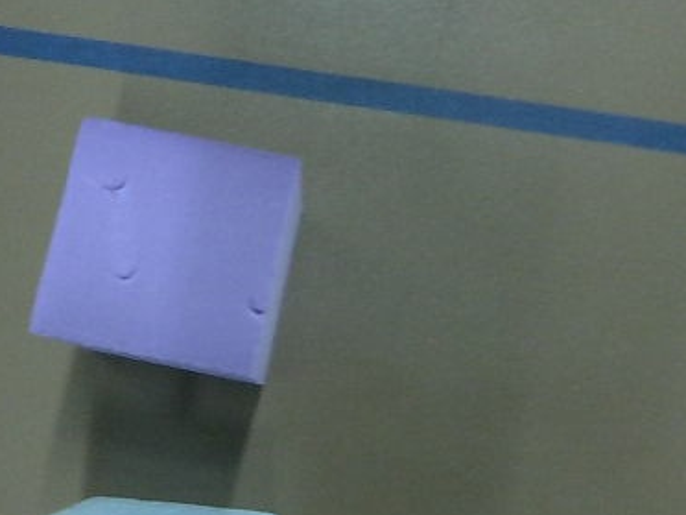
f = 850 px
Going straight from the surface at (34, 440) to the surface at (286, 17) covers 205 mm.
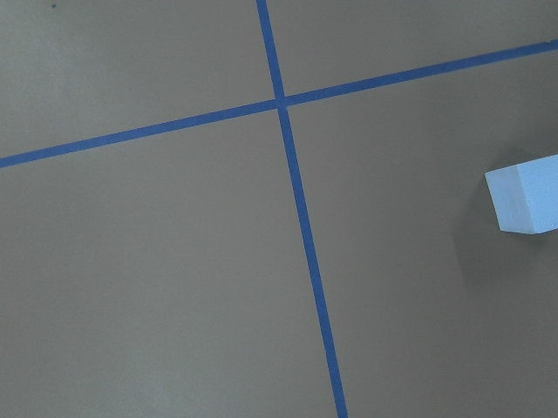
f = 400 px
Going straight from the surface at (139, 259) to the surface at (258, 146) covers 170 mm.
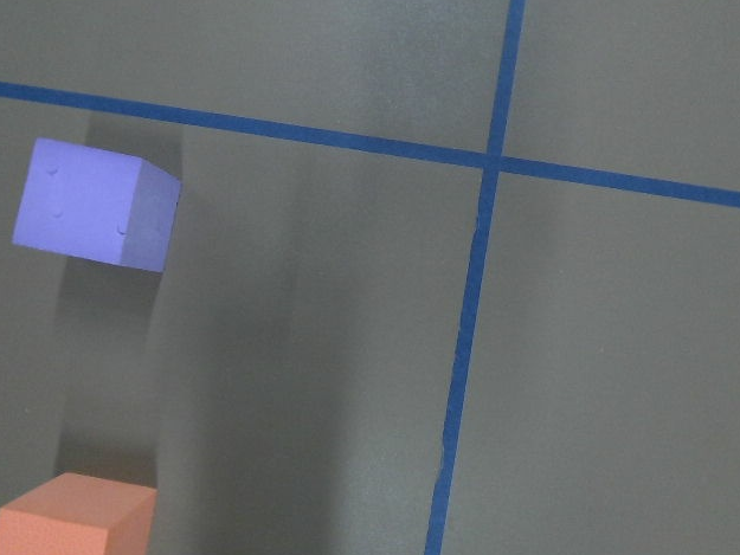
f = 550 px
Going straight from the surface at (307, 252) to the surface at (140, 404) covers 145 mm.
